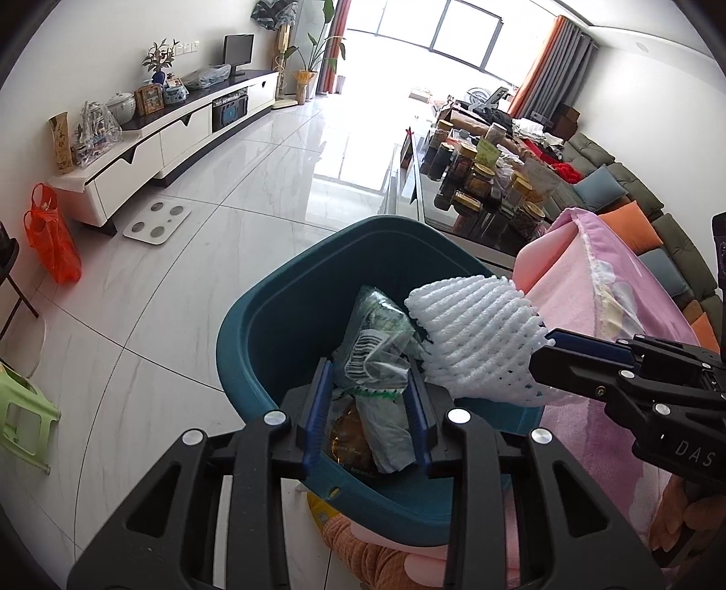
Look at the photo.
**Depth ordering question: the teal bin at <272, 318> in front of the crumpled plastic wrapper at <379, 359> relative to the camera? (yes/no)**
No

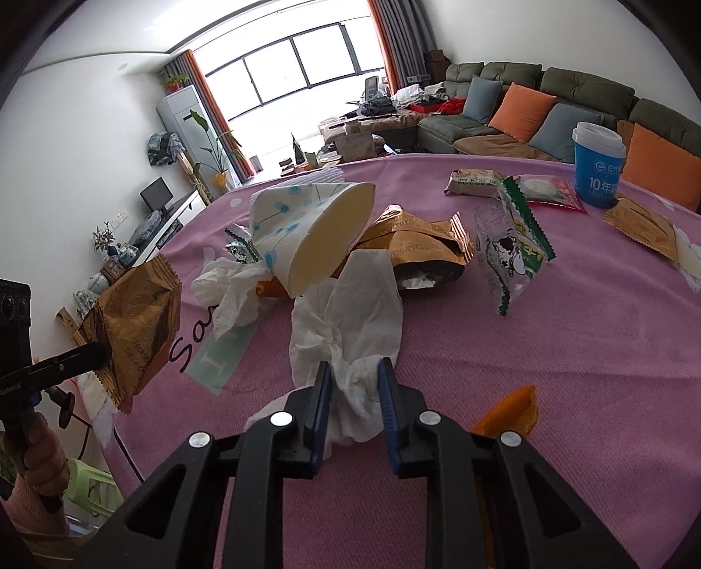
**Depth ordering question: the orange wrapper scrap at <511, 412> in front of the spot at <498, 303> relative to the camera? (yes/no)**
Yes

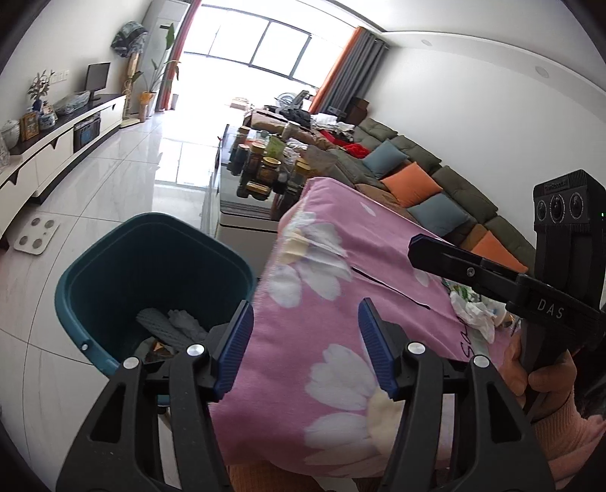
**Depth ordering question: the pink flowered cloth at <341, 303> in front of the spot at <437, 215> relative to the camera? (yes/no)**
Yes

